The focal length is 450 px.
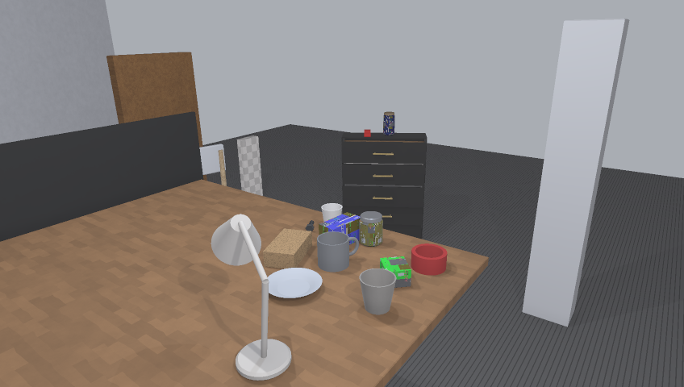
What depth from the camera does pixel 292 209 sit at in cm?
169.0

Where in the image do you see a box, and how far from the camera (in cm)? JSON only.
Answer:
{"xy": [287, 248], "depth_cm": 127.2}

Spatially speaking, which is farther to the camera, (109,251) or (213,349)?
(109,251)

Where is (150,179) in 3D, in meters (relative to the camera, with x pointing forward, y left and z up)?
(1.848, 0.791, 0.058)

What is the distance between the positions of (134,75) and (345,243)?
183.0 centimetres

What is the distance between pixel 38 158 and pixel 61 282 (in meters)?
0.53

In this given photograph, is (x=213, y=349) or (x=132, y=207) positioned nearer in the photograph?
(x=213, y=349)

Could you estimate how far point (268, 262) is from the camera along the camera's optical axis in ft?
4.16

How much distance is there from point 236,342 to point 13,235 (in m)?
1.02

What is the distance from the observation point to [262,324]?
2.738 ft

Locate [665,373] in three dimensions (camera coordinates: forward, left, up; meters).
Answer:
(1.971, -1.427, -0.794)

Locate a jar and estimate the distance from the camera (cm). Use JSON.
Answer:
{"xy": [371, 228], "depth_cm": 135.6}

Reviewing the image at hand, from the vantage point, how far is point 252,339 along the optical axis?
3.194ft

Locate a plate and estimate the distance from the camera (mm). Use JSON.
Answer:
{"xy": [294, 282], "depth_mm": 1184}

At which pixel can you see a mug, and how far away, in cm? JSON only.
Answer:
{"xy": [335, 253], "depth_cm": 122.3}

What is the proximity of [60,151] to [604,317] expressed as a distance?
103.26 inches

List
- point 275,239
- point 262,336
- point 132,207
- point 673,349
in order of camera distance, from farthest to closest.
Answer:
point 673,349 → point 132,207 → point 275,239 → point 262,336

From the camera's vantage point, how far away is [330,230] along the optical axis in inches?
52.57

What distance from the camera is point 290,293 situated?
3.729 feet

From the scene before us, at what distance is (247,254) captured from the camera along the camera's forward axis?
3.025 feet

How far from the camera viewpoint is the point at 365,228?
136.2 cm
